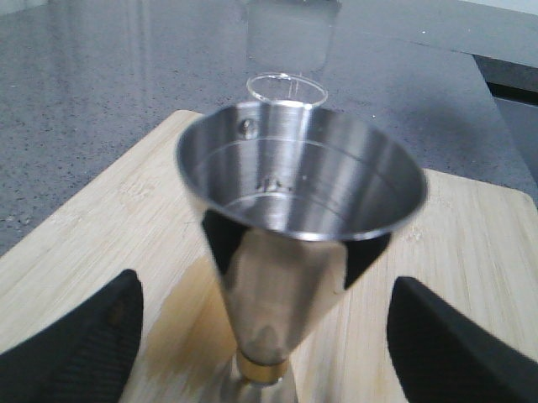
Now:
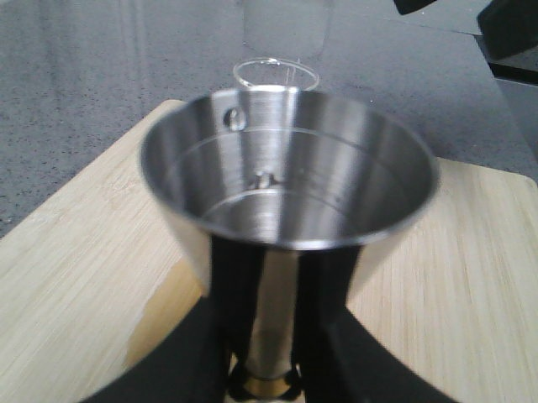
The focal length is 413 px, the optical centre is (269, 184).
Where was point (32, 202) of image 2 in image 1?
[49, 205]
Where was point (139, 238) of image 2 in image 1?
[155, 240]
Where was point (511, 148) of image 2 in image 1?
[508, 164]
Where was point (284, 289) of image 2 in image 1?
moved
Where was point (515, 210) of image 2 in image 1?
[512, 224]
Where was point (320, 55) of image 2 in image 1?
[324, 71]
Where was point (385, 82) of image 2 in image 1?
[387, 98]
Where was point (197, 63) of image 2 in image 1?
[205, 75]
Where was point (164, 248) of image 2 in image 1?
[178, 251]
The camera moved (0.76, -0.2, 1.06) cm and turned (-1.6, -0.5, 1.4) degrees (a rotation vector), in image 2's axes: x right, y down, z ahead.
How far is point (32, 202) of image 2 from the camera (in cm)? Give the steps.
In image 1: (49, 205)
Lens distortion: small
With the camera's turn undone = (49, 205) rotated by (1.6, 0.5, -1.4) degrees = (54, 199)
Disparity in x = 54 - 32 = 22 px
Pixels from centre = 54 - 269 = -215 px
Depth = (focal length * move right - pixels from centre * move ahead) / disparity = (413 * 0.76 - (-215) * 1.06) / 22 = (313.88 - (-227.9)) / 22 = 541.78 / 22 = 24.6 cm
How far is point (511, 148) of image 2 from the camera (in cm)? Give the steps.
In image 1: (508, 164)
Lens distortion: small
With the camera's turn undone = (508, 164) rotated by (1.6, 0.5, -1.4) degrees = (513, 146)
Disparity in x = 513 - 511 = 2 px, too small to triangulate
Depth by eye: about 36.6 cm
